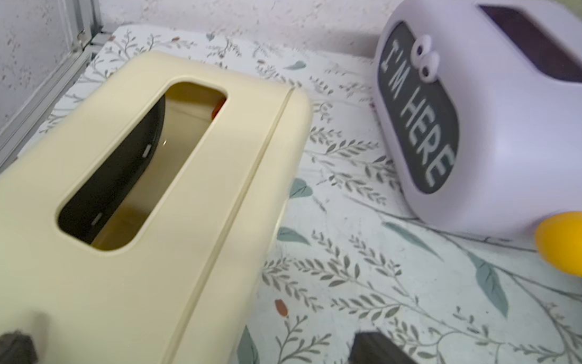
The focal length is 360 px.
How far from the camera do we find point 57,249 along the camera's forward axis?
97 millimetres

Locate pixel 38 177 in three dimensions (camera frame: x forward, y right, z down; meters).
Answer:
(0.112, -0.092, -0.001)

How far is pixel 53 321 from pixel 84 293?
10 mm

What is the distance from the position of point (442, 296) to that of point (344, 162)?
4.22 inches

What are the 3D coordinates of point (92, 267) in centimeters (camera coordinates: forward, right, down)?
(9.6, -5.8, 2.4)

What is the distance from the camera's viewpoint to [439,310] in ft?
0.78

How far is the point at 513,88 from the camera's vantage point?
22.2 centimetres

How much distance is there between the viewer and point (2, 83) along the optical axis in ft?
0.94

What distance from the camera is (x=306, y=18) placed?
422 mm

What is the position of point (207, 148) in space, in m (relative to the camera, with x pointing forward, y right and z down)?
(0.134, -0.033, -0.012)

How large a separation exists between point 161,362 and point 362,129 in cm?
27.8

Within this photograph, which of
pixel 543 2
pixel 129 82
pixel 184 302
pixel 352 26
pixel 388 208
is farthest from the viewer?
pixel 352 26

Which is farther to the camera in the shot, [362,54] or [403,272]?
[362,54]

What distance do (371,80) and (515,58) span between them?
13.5 cm

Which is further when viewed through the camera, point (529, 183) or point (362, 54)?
point (362, 54)

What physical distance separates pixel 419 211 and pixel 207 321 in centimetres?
19.8

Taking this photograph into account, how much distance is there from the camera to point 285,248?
0.24 m

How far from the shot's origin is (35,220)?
102 mm

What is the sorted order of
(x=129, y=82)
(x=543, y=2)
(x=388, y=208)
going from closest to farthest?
(x=129, y=82) < (x=388, y=208) < (x=543, y=2)

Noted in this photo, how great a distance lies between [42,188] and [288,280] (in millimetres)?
150

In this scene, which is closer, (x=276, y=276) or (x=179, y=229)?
(x=179, y=229)

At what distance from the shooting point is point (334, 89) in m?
0.37

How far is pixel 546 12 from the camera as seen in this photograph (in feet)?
0.96
